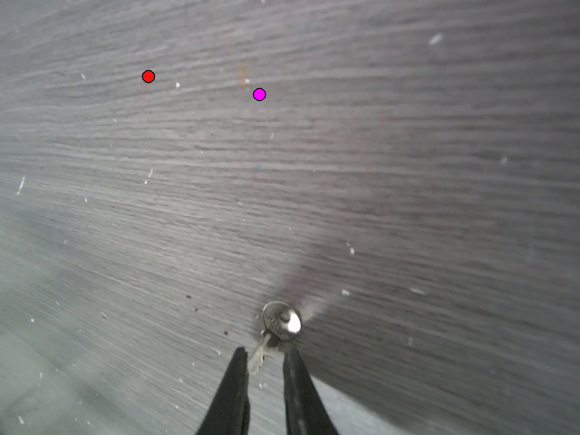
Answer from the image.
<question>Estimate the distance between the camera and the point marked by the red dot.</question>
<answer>10.3cm</answer>
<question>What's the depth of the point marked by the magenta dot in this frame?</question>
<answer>8.6cm</answer>
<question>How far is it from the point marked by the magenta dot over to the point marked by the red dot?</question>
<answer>5.7cm</answer>
